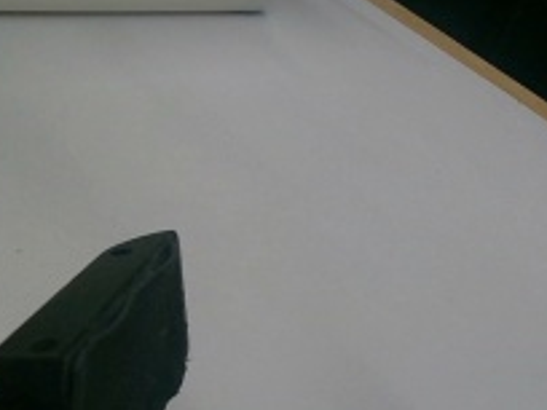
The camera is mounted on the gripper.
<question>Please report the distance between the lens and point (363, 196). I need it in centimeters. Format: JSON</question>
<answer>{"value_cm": 29.9}</answer>
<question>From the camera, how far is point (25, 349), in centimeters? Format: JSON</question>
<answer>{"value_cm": 6.6}</answer>
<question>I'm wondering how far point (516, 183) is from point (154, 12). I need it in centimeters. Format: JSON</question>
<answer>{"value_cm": 25.9}</answer>
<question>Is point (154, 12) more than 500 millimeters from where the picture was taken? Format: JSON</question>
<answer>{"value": false}</answer>
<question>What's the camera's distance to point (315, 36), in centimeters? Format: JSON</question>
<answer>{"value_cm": 44.4}</answer>
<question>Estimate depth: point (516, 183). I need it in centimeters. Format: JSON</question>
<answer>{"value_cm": 35.5}</answer>
